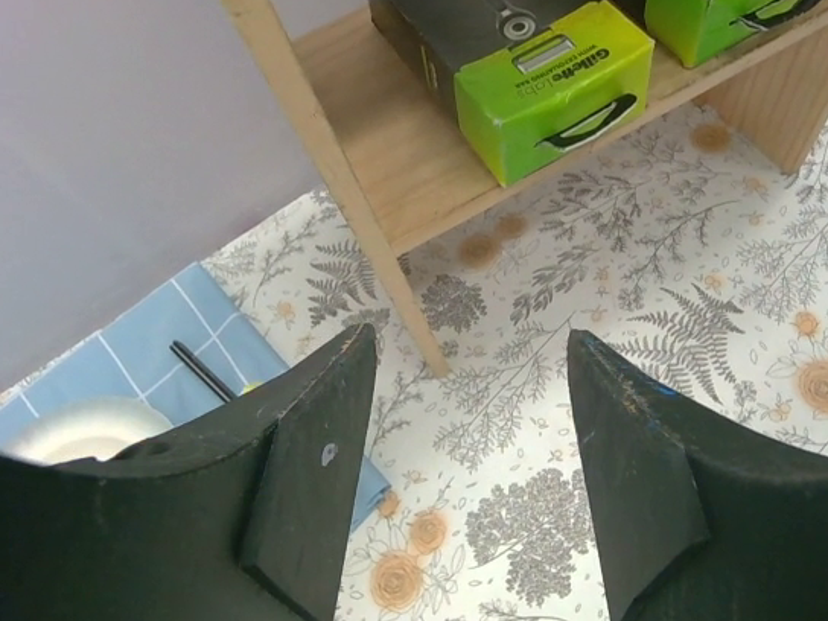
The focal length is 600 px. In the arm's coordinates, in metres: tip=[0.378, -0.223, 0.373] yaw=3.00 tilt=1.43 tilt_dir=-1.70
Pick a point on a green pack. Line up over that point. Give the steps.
Green pack: at (533, 58)
Going straight down, the gripper lands at: (522, 535)
Offset right in the image ≈ 0.023 m
Offset up in the image ≈ 0.197 m
Image right, in the arm's axes = (cos(yaw), sin(yaw)) = (cos(3.00), sin(3.00)) = (-0.990, 0.141)
Image up, in the arm's axes = (-sin(yaw), cos(yaw)) = (-0.141, -0.990)
Move = offset right · image right + offset up · image up = 0.023 · (-0.990, 0.141) + 0.197 · (-0.141, -0.990) = (-0.051, -0.192) m
Target = tip + move = (0.378, -0.223) + (-0.051, -0.192) = (0.327, -0.415) m
Distance to move = √((-0.051)² + (-0.192)²) = 0.199 m
Already lined up (within 0.02 m)? 0.199 ≥ 0.02, so no
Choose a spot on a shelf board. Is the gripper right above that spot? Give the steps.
Shelf board: at (423, 180)
Going straight down, the gripper lands at: (522, 535)
Offset right in the image ≈ -0.043 m
Offset up in the image ≈ 0.164 m
Image right, in the arm's axes = (cos(yaw), sin(yaw)) = (cos(3.00), sin(3.00)) = (-0.990, 0.141)
Image up, in the arm's axes = (-sin(yaw), cos(yaw)) = (-0.141, -0.990)
Move = offset right · image right + offset up · image up = -0.043 · (-0.990, 0.141) + 0.164 · (-0.141, -0.990) = (0.019, -0.168) m
Target = tip + move = (0.378, -0.223) + (0.019, -0.168) = (0.397, -0.391) m
Distance to move = √(0.019² + (-0.168)²) = 0.169 m
Lined up (within 0.02 m)? 0.169 ≥ 0.02, so no
